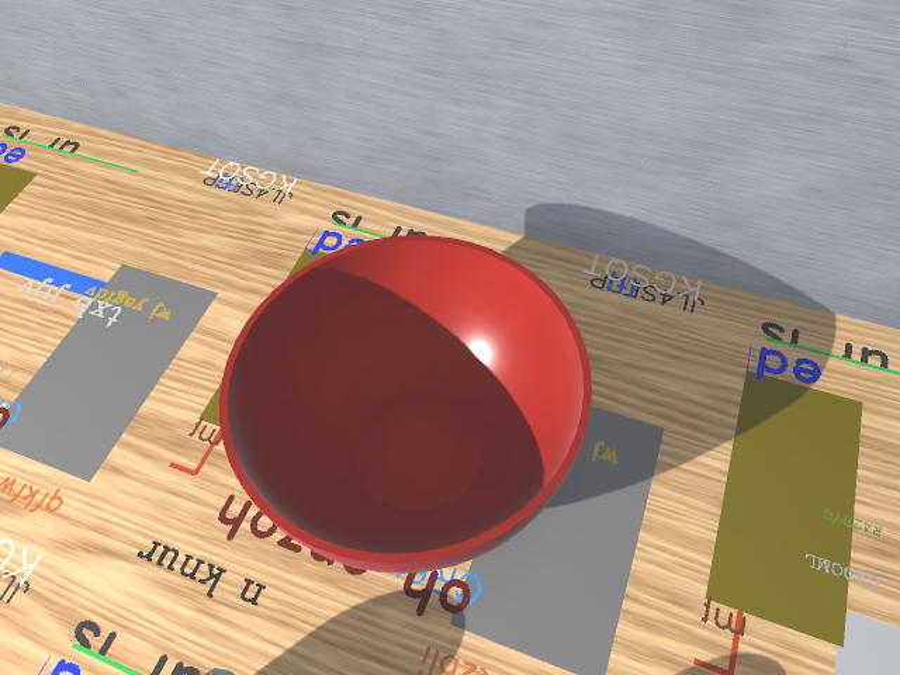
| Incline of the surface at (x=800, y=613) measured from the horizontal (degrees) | 0 deg |
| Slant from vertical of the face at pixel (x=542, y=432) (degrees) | 37 deg |
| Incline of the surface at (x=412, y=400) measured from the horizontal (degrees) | 0 deg |
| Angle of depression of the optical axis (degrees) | 57 deg |
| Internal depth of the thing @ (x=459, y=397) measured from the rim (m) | 0.080 m |
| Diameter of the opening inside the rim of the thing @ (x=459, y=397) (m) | 0.167 m |
